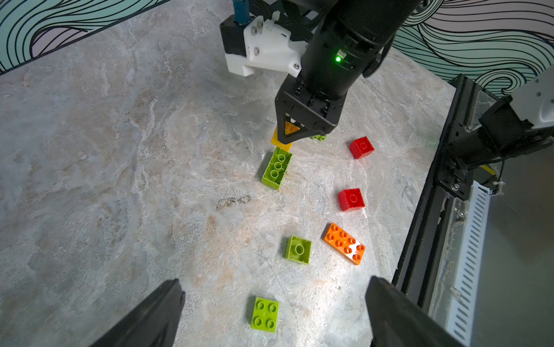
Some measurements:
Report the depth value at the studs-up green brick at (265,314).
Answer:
That's 26 centimeters.
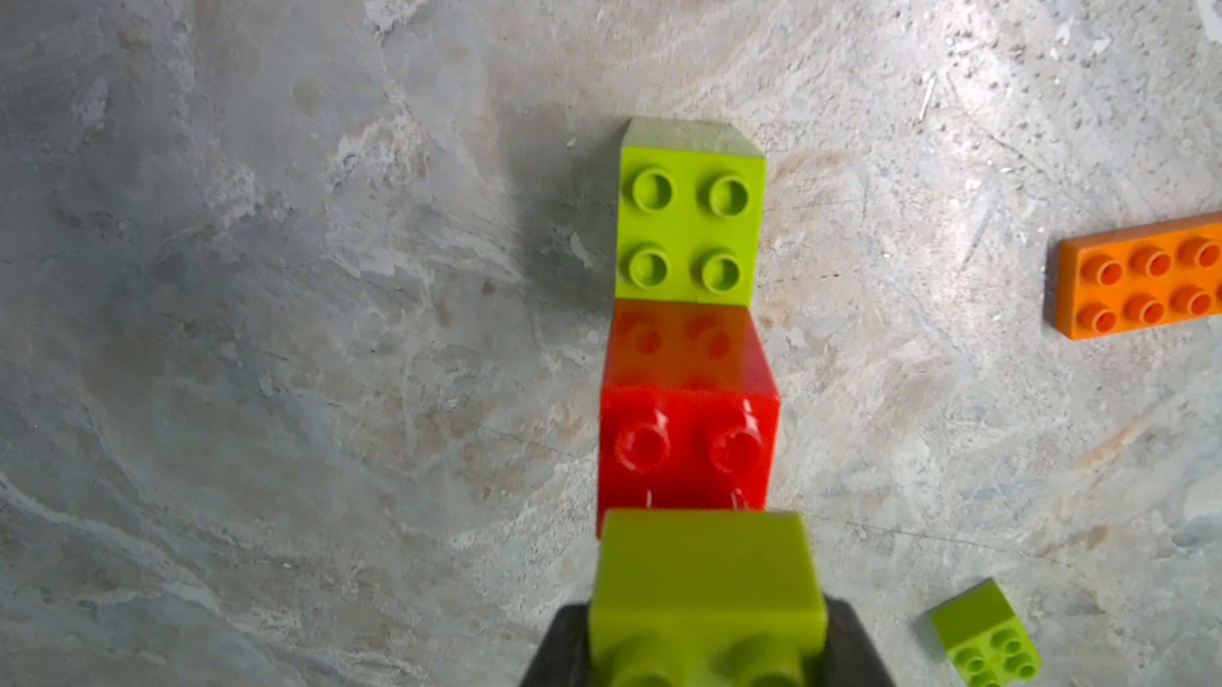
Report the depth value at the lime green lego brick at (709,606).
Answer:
That's 8 centimeters.
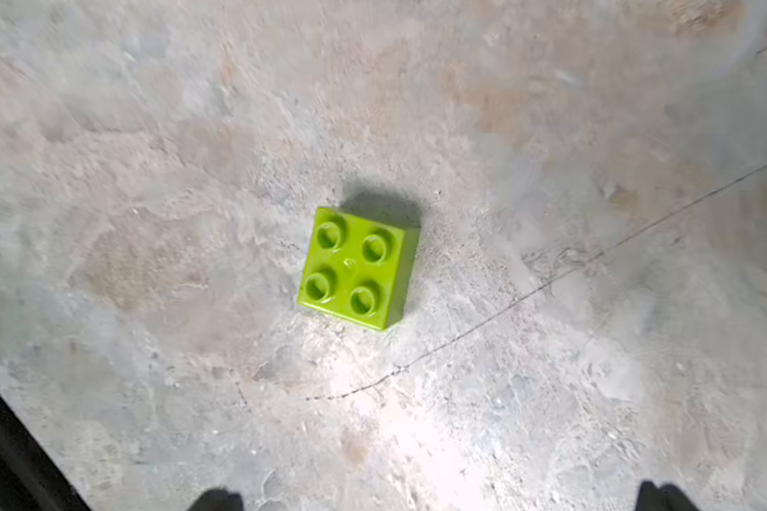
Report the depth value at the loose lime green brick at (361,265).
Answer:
That's 20 centimeters.
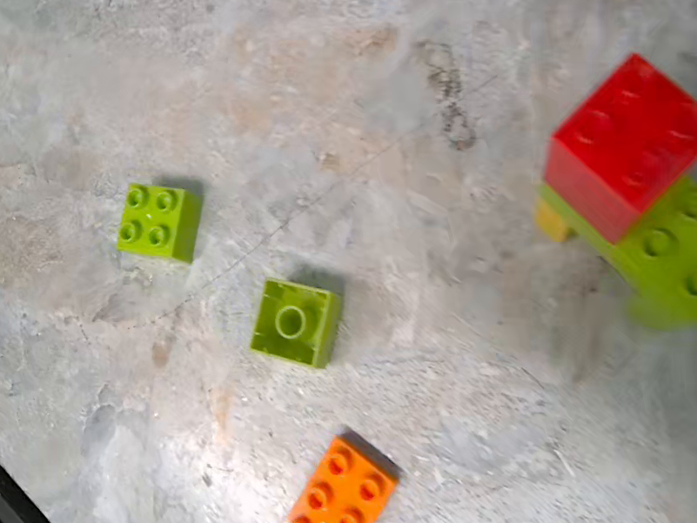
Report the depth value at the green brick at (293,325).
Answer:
That's 26 centimeters.
